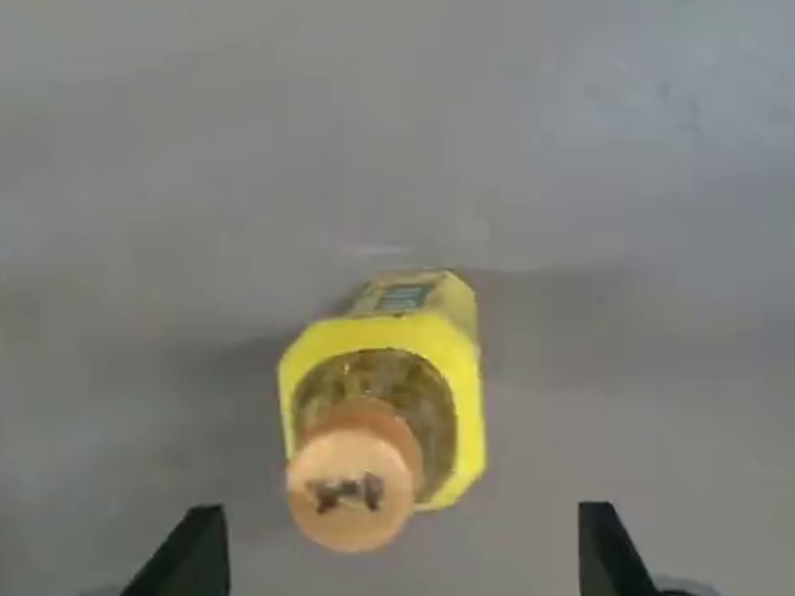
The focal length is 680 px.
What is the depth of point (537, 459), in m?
0.373
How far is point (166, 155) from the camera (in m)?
0.365
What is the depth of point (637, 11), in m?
0.347
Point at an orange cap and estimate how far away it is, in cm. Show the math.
Position in the image: (356, 472)
Edge pixels: (302, 531), (409, 429)
Apparent size = √((409 - 302)² + (531 - 429)²) = 148 px
Physical size ≈ 3.3 cm
Distance = focal length × physical size / apparent size = 680 × 3.3 / 148 = 15.2 cm
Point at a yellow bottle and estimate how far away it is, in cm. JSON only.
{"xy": [379, 380], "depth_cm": 18.2}
